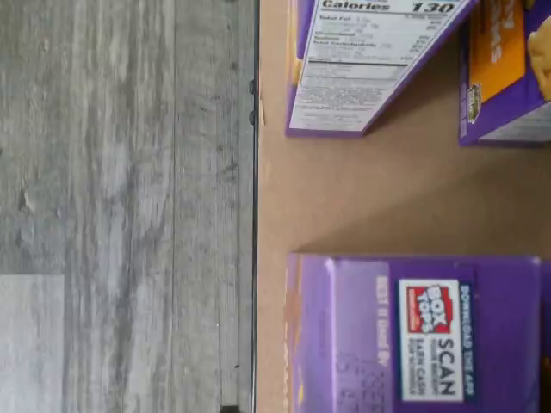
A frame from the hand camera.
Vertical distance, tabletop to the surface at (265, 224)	0.0 cm
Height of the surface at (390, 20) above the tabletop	16.4 cm
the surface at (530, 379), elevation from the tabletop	20.2 cm
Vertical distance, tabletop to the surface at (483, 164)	0.0 cm
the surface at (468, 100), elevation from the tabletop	1.7 cm
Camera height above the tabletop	31.3 cm
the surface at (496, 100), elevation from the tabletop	5.2 cm
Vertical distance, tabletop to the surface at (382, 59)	13.3 cm
